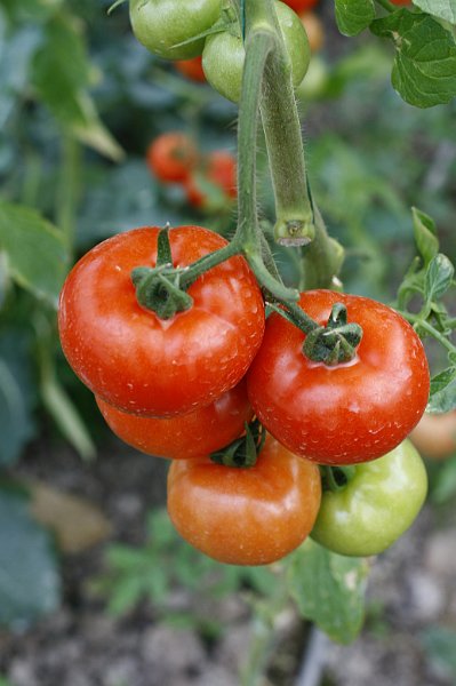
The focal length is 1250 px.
Prompt: Report the depth value at the orange tomato at (183, 427).
A: 0.305 meters
B: 0.781 meters
C: 0.190 meters
D: 0.488 meters
Response: D

Prompt: What's the camera's distance to the ripe red tomato at (157, 343)?
A: 0.430 meters
B: 0.223 meters
Response: A

Prompt: Width across the ripe red tomato at (157, 343), please.
A: 0.039 meters
B: 0.071 meters
Response: B

